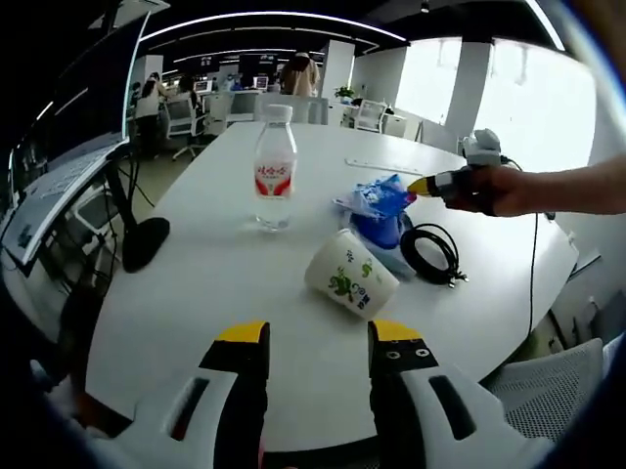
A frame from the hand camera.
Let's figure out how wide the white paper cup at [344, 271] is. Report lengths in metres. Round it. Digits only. 0.06
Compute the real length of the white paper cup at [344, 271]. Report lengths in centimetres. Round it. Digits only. 8
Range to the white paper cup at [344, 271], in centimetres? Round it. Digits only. 19
